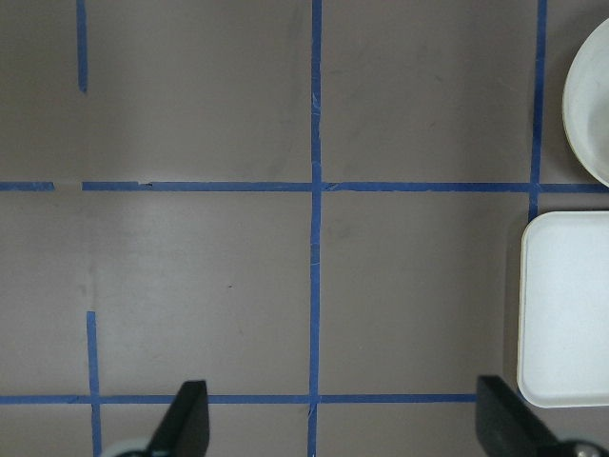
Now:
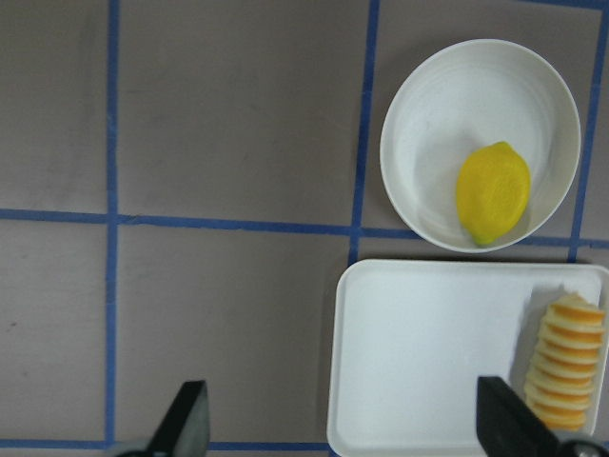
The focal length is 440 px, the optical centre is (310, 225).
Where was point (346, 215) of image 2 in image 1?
[525, 173]
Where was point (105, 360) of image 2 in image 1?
[309, 317]
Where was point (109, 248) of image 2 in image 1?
[314, 214]
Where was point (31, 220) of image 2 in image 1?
[247, 191]
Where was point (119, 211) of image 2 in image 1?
[322, 179]
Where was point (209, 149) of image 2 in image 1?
[401, 119]
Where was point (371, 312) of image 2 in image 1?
[552, 264]
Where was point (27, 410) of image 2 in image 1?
[239, 367]
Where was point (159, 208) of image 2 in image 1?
[357, 174]
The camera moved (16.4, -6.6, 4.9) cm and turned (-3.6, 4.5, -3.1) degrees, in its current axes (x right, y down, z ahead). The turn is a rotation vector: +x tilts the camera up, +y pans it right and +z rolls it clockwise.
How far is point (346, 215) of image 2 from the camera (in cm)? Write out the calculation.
In image 1: (525, 173)
Lens distortion: small
Corrected for the turn = (525, 173) rotated by (3.6, -4.5, 3.1) degrees = (488, 158)
Shift in x = 488 - 346 = 142 px
Pixels from centre = 488 - 310 = 178 px
Depth = (focal length * move right - pixels from centre * move ahead) / shift = (440 * 16.4 - 178 * 4.9) / 142 = (7216 - 872.2) / 142 = 6343.8 / 142 = 44.7 cm
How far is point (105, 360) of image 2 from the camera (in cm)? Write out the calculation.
In image 1: (309, 317)
Lens distortion: small
Corrected for the turn = (309, 317) rotated by (3.6, -4.5, 3.1) degrees = (270, 288)
Shift in x = 270 - 105 = 165 px
Pixels from centre = 270 - 310 = -40 px
Depth = (focal length * move right - pixels from centre * move ahead) / shift = (440 * 16.4 - (-40) * 4.9) / 165 = (7216 - (-196)) / 165 = 7412 / 165 = 44.9 cm
